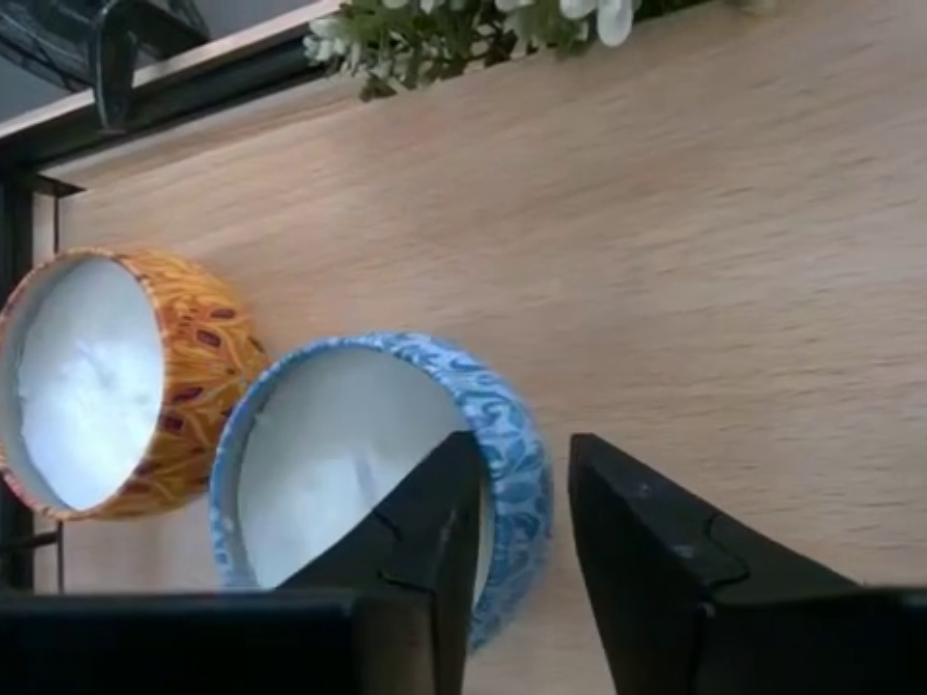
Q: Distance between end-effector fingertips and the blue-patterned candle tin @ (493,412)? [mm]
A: 14
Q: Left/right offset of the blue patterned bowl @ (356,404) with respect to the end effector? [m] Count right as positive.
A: -0.032
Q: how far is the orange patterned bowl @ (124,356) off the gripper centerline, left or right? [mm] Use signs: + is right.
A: -84
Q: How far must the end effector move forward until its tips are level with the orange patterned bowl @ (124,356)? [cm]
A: 2.6
